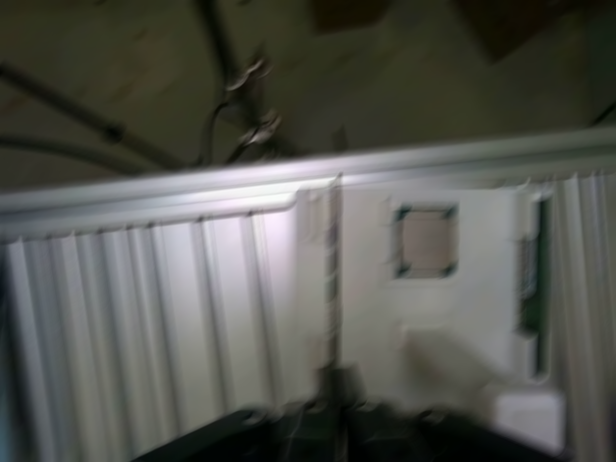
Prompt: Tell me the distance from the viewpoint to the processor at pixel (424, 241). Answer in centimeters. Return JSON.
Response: {"answer_cm": 28.4}

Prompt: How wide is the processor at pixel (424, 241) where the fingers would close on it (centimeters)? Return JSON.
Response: {"answer_cm": 4.4}

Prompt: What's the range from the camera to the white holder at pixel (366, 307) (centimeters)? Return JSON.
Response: {"answer_cm": 29.5}

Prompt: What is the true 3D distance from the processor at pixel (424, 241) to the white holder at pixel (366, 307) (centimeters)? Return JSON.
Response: {"answer_cm": 6.8}

